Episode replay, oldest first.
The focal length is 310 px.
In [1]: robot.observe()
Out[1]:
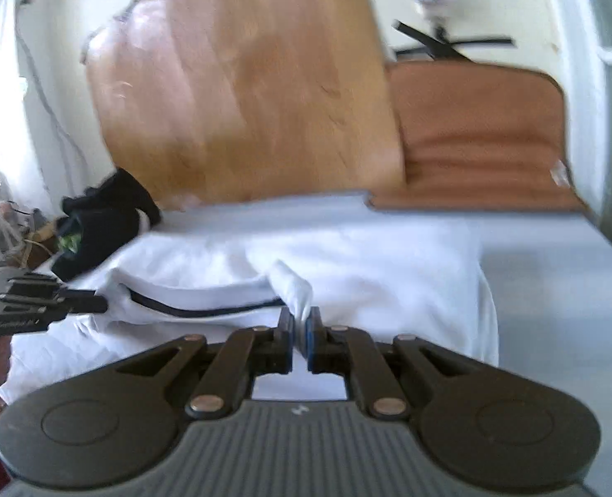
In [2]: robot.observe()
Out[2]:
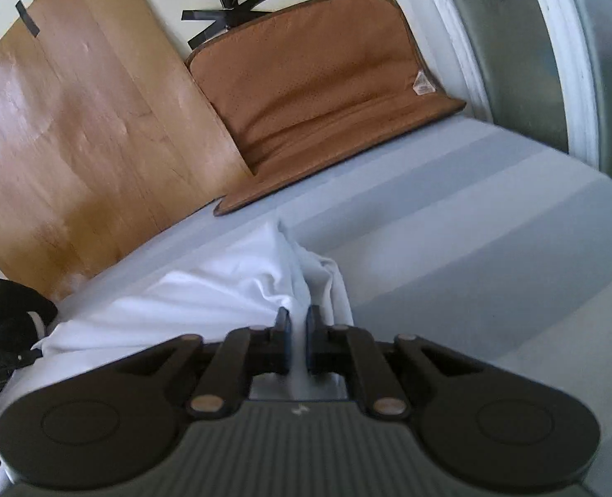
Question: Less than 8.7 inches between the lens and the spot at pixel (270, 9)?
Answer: No.

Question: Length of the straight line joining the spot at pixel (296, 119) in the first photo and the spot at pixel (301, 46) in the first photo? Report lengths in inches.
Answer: 5.0 inches.

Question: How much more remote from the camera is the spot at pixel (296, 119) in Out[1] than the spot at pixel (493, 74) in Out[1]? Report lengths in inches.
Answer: 6.0 inches.

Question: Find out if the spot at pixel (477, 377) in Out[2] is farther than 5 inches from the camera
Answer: No.

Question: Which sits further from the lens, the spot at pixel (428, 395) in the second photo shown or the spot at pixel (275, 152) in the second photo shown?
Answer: The spot at pixel (275, 152) in the second photo shown.

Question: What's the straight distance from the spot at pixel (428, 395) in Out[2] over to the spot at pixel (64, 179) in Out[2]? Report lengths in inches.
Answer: 22.7 inches.

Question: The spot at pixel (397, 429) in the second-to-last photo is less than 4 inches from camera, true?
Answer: Yes.

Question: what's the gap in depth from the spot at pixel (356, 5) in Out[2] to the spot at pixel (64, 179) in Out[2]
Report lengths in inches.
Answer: 2.6 inches.

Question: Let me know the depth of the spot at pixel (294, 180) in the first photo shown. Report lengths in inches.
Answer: 21.9 inches.

